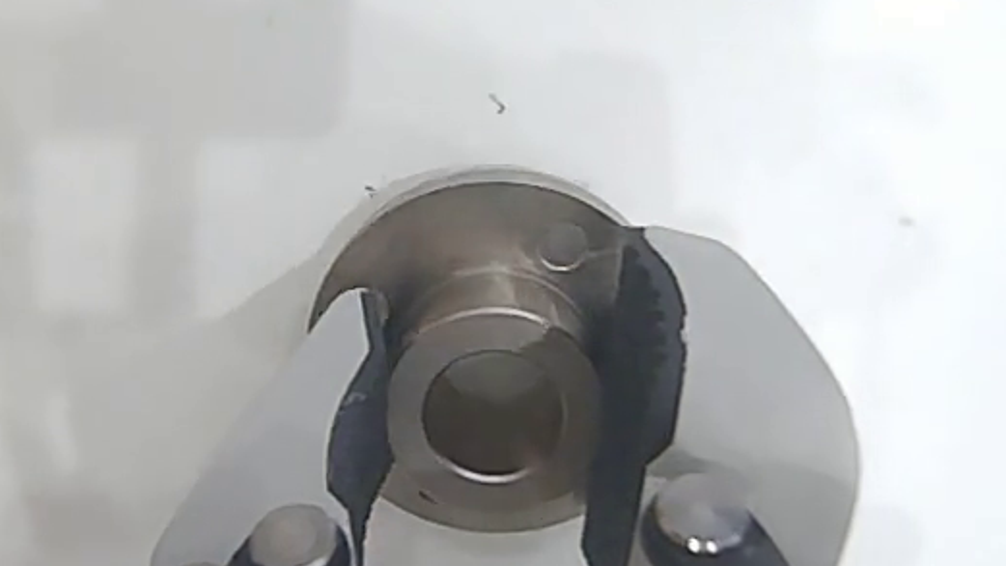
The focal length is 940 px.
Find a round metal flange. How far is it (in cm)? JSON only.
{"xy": [495, 275], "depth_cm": 12.5}
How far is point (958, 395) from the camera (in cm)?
14.1
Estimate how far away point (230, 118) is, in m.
0.14
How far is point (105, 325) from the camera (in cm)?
14.9
